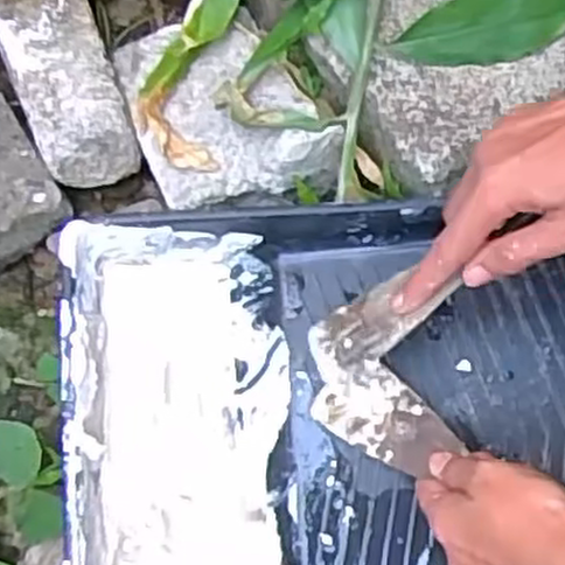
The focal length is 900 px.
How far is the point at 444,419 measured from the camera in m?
0.519

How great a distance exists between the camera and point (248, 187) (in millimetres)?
580

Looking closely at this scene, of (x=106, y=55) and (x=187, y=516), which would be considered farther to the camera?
(x=106, y=55)

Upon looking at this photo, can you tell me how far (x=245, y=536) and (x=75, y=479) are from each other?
10.7 centimetres

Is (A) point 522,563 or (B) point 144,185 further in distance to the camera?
(B) point 144,185

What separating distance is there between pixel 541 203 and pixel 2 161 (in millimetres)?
373

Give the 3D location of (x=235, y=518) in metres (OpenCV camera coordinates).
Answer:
(-0.027, 0.137, 0.524)

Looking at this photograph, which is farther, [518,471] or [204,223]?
[204,223]

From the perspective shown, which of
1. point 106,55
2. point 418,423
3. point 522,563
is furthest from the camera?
point 106,55

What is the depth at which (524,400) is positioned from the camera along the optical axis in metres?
0.520

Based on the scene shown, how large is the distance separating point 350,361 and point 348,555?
118 mm

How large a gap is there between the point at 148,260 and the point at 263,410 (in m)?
0.116

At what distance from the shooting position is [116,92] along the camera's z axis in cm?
59.7

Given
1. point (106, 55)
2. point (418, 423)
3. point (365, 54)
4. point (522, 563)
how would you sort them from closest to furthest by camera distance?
point (522, 563), point (418, 423), point (365, 54), point (106, 55)

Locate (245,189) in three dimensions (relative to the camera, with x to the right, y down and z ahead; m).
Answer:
(-0.023, -0.059, 0.580)

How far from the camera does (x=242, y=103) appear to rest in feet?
1.898

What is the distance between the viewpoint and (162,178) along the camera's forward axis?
595 mm

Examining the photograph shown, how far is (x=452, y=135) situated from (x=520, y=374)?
5.82 inches

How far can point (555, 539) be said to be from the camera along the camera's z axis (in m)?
0.384

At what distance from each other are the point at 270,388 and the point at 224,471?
0.183 feet

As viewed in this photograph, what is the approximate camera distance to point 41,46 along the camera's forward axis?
0.613 meters

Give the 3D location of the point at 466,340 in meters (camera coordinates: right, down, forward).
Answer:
(0.111, 0.035, 0.534)

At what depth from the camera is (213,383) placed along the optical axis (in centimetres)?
56.0
